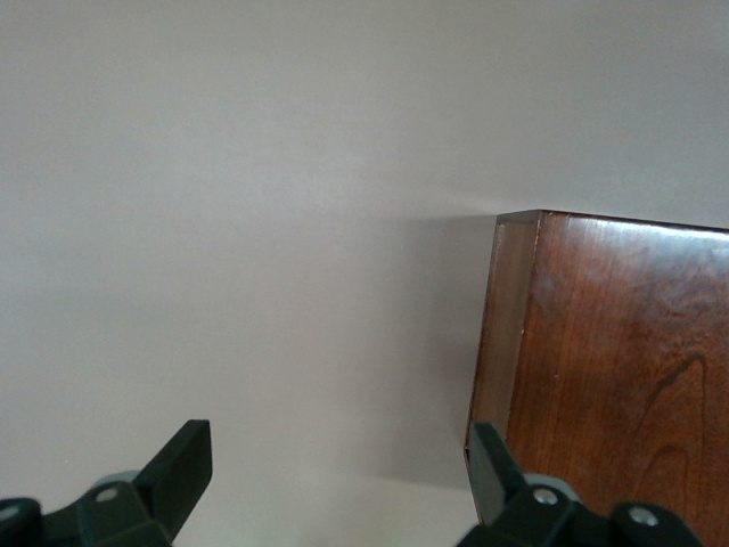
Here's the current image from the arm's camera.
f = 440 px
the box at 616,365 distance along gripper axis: 0.239 m
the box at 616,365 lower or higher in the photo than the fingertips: higher
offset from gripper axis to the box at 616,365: 0.240 m to the right, then 0.039 m down
